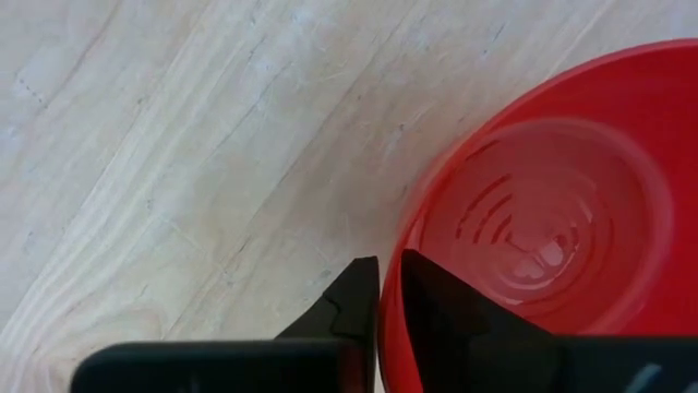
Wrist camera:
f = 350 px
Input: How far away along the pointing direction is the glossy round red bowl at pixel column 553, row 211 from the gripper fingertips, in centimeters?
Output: 1 cm
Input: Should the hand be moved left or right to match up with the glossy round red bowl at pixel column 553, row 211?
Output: right
